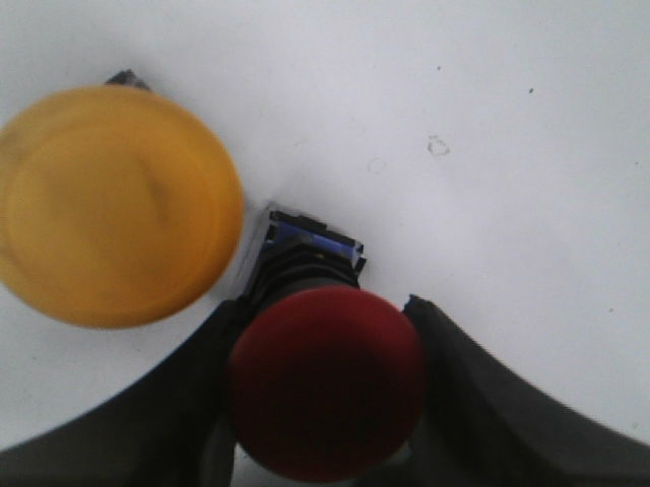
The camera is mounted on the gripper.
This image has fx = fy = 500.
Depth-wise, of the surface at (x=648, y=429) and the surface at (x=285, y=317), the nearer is the surface at (x=285, y=317).
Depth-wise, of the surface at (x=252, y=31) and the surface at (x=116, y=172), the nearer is the surface at (x=116, y=172).
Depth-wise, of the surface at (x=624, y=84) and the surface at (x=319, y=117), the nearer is the surface at (x=319, y=117).
